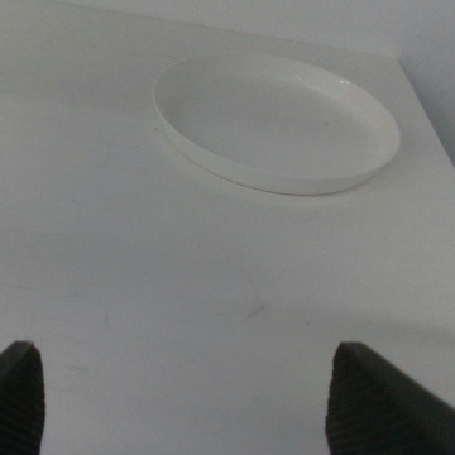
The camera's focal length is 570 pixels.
Along the gripper's pointing direction, the white bowl located at (x=274, y=120) lies ahead of the fingertips by 13.7 inches.
In this image, the white bowl located at (x=274, y=120) sits on the gripper's right.
